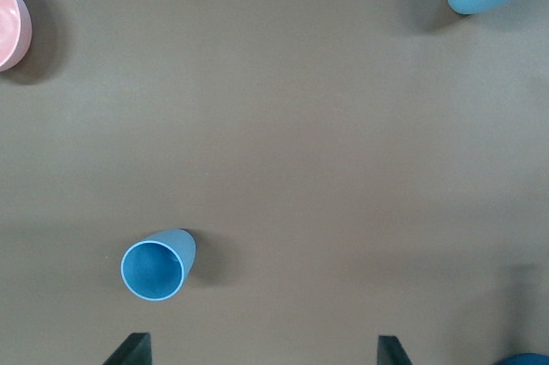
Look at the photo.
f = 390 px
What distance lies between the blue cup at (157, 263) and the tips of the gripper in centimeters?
~41.4 cm.
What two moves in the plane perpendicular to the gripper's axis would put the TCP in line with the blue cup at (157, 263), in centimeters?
Left: 17.6 cm / down: 6.5 cm.
